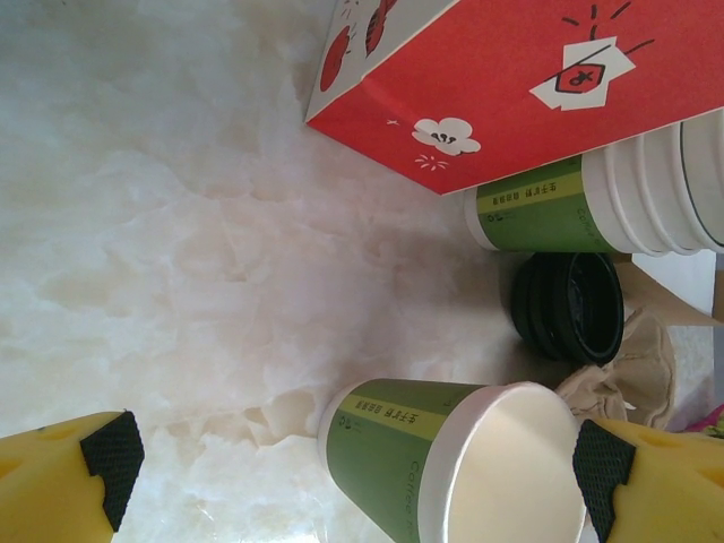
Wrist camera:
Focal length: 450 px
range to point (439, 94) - 20cm.
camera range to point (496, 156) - 24cm.
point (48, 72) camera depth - 18cm.
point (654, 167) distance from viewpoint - 20cm.
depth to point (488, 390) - 17cm.
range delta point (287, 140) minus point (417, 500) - 9cm.
